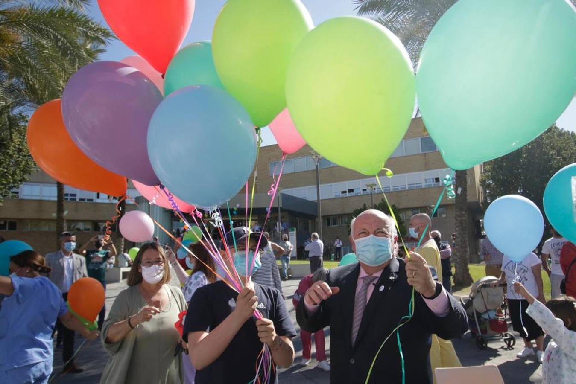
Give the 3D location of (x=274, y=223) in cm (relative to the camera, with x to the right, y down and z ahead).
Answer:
(-114, 273, 3403)

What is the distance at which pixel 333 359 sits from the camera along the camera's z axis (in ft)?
7.84

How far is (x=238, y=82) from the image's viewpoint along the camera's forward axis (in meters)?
2.70

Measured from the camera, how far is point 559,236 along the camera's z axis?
5.80 metres

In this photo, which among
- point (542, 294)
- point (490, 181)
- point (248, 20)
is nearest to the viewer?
point (248, 20)

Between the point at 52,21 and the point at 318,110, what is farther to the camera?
the point at 52,21

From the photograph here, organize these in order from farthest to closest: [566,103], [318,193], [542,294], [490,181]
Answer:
[490,181] > [318,193] > [542,294] > [566,103]

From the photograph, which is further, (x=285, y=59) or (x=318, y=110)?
(x=285, y=59)

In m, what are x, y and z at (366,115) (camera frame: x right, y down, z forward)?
(0.44, -0.43, 2.22)

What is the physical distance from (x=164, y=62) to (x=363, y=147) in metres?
1.90

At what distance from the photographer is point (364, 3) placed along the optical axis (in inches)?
424

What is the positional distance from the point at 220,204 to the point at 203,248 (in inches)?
68.5

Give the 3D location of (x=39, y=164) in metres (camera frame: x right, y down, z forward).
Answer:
(-2.12, -0.24, 3.39)

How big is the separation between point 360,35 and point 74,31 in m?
9.76

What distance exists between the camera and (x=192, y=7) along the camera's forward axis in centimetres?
327

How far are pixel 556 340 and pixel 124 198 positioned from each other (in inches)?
149

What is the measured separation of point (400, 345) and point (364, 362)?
22 centimetres

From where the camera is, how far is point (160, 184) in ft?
9.98

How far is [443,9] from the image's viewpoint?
383 inches

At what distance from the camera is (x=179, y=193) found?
250 cm

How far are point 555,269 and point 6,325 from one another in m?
6.86

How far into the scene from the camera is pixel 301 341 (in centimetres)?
695
